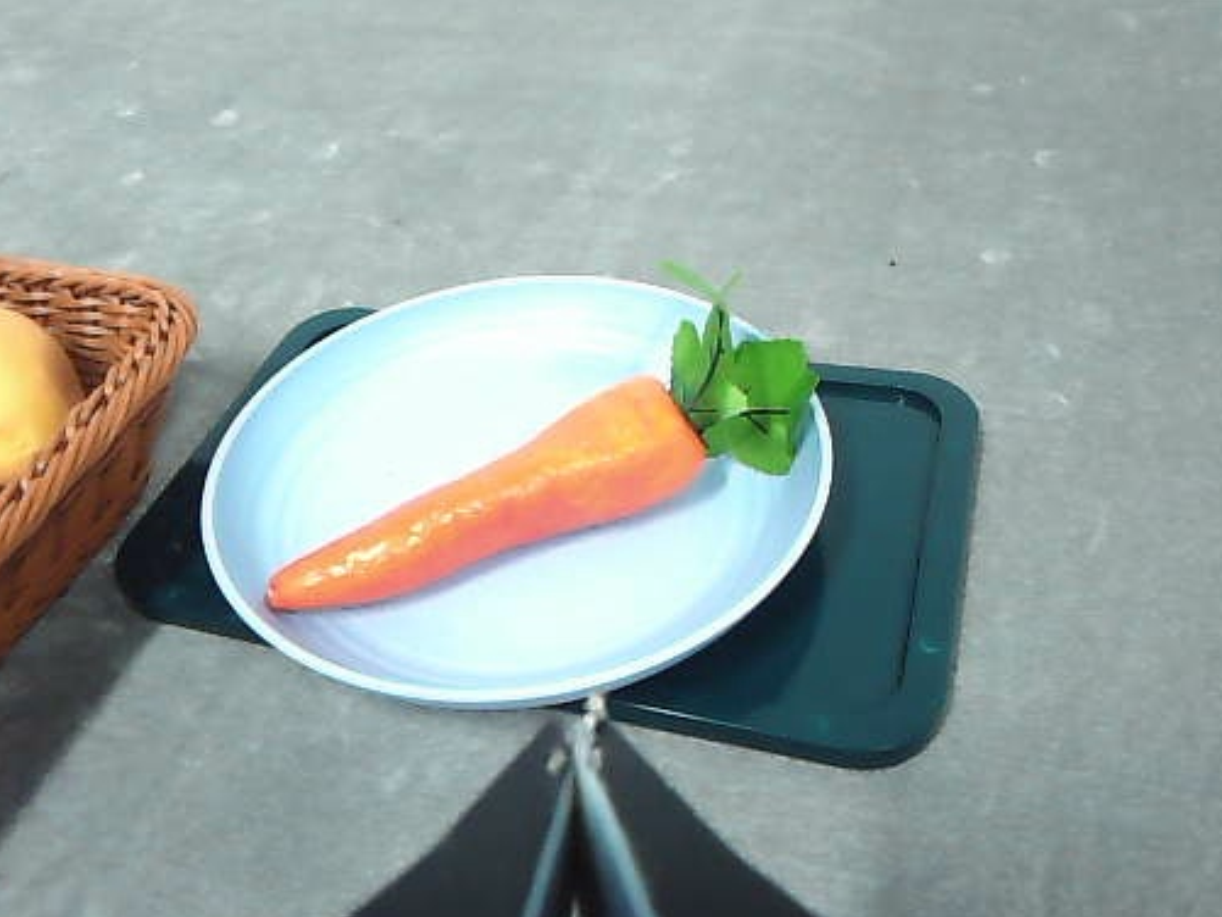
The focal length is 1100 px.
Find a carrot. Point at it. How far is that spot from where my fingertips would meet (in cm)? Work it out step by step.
Where the fingertips would meet: pixel (584, 799), depth ≈ 12.3 cm
Carrot: pixel (623, 452), depth ≈ 33.3 cm
Ahead = object depth − fingertip depth = 33.3 − 12.3 = 21.0 cm
Right of the fingertips ≈ 1.4 cm
Down from the fingertips ≈ -5.5 cm
Total distance = √(ahead² + right² + down²) = √(21.0² + 1.4² + (-5.5)²) = 21.8 cm
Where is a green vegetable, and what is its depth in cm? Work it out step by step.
Pixel: (742, 391)
Opposite edges: (673, 371), (809, 363)
Size in pixels = √((809 − 673)² + (371 − 363)²) = 136 px
Actual size ≈ 4.3 cm
Depth = focal length × actual size / size in pixels = 1100 × 4.3 / 136 = 34.8 cm
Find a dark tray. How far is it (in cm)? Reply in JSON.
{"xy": [835, 674], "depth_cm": 31.4}
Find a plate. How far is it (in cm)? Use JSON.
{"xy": [440, 381], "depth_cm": 40.9}
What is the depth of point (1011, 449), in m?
0.38
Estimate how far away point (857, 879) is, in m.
0.28
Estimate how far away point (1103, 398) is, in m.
0.39
